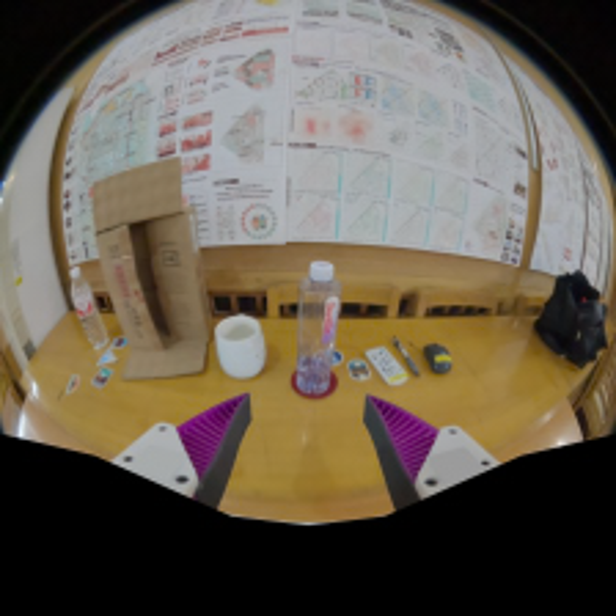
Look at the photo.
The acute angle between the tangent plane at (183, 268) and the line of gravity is 0°.
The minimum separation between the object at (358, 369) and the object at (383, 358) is 1.3 cm.
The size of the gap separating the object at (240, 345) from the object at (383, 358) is 21.4 cm.
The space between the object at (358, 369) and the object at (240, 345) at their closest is 16.5 cm.
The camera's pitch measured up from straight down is 59°.
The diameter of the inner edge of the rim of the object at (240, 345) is 7.7 cm.
